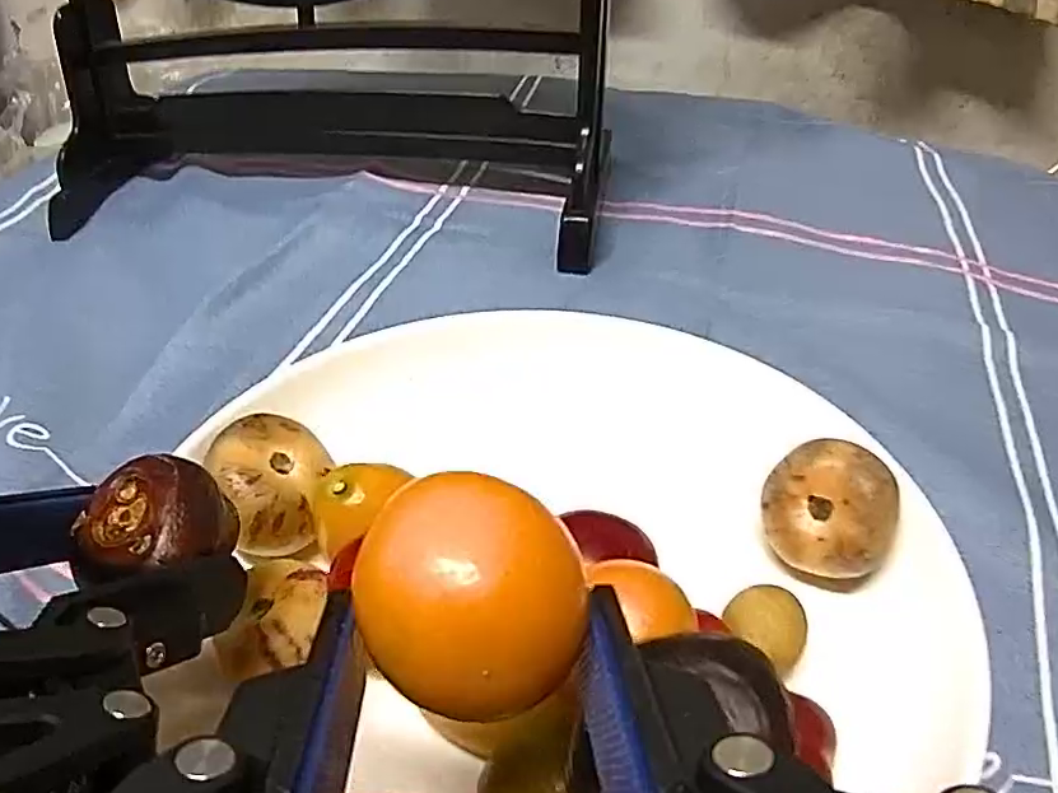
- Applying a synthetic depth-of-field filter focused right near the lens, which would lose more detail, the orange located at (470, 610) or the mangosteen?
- The mangosteen
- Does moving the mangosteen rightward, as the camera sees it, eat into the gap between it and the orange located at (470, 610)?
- Yes
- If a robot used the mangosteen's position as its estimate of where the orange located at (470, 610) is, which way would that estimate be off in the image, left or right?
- Left
